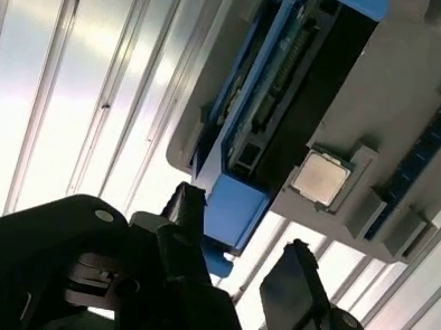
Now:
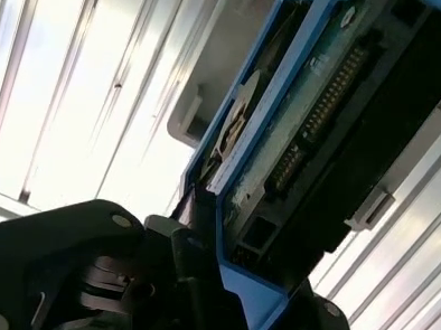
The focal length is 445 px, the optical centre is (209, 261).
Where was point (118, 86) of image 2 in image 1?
[105, 107]
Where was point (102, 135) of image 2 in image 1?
[89, 164]
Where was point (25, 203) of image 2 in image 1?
hidden
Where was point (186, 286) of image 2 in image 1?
on the gripper
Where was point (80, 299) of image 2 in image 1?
on the gripper
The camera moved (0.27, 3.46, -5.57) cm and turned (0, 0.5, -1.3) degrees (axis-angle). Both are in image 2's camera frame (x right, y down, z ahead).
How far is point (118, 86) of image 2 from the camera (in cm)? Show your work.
In image 1: (105, 107)
Lens distortion: small
With the camera's turn undone = (105, 107) rotated by (0, -0.5, 1.3) degrees = (104, 104)
Parallax in y = 104 − 86 = 18 px
Pixels from centre = 104 − 261 = -157 px
Depth = (focal length × move down − pixels from centre × move ahead) / parallax = (445 × 3.46 − (-157) × (-5.57)) / 18 = (1539.7 − 874.49) / 18 = 665.21 / 18 = 37.0 cm
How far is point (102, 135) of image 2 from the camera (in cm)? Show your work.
In image 1: (89, 164)
Lens distortion: small
With the camera's turn undone = (89, 164) rotated by (0, -0.5, 1.3) degrees = (87, 161)
Parallax in y = 161 − 135 = 26 px
Pixels from centre = 161 − 261 = -100 px
Depth = (focal length × move down − pixels from centre × move ahead) / parallax = (445 × 3.46 − (-100) × (-5.57)) / 26 = (1539.7 − 557) / 26 = 982.7 / 26 = 37.8 cm
